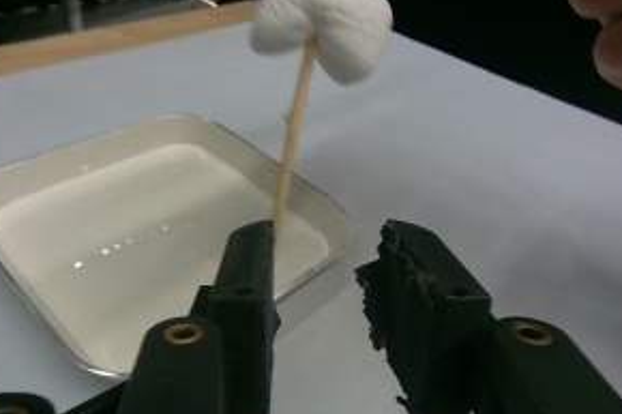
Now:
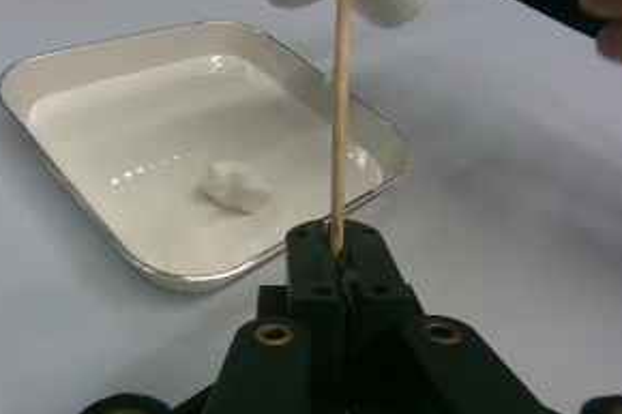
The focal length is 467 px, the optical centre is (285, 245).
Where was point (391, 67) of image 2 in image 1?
[340, 141]
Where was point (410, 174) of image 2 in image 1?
[357, 246]
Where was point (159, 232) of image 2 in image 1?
[111, 328]
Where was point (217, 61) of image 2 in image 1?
[173, 151]
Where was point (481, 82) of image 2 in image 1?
[427, 147]
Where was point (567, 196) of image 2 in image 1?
[511, 252]
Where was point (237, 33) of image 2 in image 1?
[189, 125]
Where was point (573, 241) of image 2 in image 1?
[517, 298]
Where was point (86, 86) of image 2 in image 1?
[47, 189]
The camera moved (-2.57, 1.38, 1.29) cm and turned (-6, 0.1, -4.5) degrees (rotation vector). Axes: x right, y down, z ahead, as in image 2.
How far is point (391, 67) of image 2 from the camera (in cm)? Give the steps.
Match in image 1: (340, 141)
Lens distortion: small
Without the rotation = (340, 141) rotated by (6, -0.1, 4.5) degrees = (351, 93)
Parallax in x = 351 - 391 = -40 px
Pixels from centre = 351 - 285 = 66 px
Depth = (focal length * move right - pixels from centre * move ahead) / parallax = (467 * (-2.57) - 66 * 1.29) / (-40) = (-1200.19 - 85.14) / (-40) = -1285.33 / (-40) = 32.1 cm
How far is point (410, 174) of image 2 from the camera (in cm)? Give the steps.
Match in image 1: (357, 246)
Lens distortion: small
Without the rotation = (357, 246) rotated by (6, -0.1, 4.5) degrees = (358, 203)
Parallax in x = 358 - 410 = -52 px
Pixels from centre = 358 - 285 = 73 px
Depth = (focal length * move right - pixels from centre * move ahead) / parallax = (467 * (-2.57) - 73 * 1.29) / (-52) = (-1200.19 - 94.17) / (-52) = -1294.36 / (-52) = 24.9 cm
